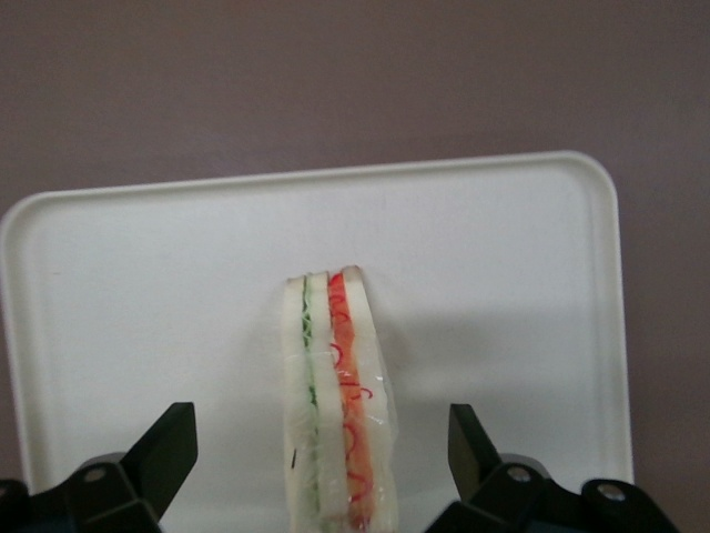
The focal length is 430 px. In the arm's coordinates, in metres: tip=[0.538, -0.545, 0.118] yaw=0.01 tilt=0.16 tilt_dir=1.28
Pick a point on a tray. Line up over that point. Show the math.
Tray: at (141, 291)
Where the gripper would land: (327, 379)
Offset right in the picture ~ -0.118 m
Offset up in the picture ~ 0.041 m
Picture right, in the arm's axes = (cos(yaw), sin(yaw)) = (cos(0.01), sin(0.01)) = (1.000, 0.010)
Picture up, in the arm's axes = (-sin(yaw), cos(yaw)) = (-0.010, 1.000)
Move = offset right * picture right + offset up * picture up = -0.118 * (1.000, 0.010) + 0.041 * (-0.010, 1.000) = (-0.118, 0.040) m
Target = tip + move = (0.538, -0.545) + (-0.118, 0.040) = (0.420, -0.505) m
Distance to move = sqrt((-0.118)**2 + 0.040**2) = 0.125 m
Lined up before the move (within 0.02 m)? 0.125 >= 0.02, so no
